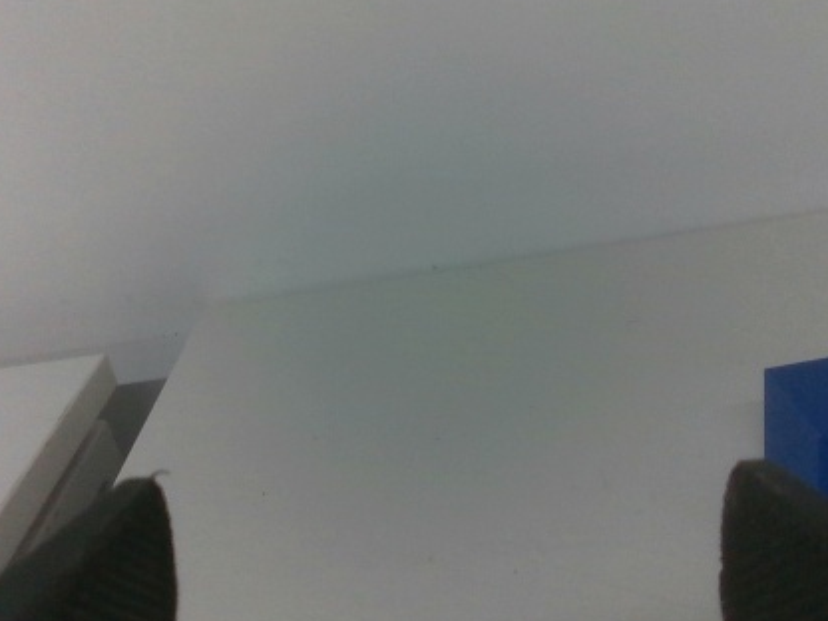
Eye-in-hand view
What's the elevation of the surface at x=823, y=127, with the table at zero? Around 5.6cm.
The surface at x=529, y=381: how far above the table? Around 0.0cm.
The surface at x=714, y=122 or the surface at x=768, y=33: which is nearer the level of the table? The surface at x=714, y=122.
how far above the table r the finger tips Around 18.9cm.
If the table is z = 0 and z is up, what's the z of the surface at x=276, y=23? Around 18.4cm.
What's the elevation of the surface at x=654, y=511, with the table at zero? Around 0.0cm.
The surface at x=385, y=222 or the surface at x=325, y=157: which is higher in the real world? The surface at x=325, y=157.
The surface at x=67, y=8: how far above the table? Around 21.4cm.
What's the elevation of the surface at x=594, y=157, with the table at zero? Around 6.2cm.
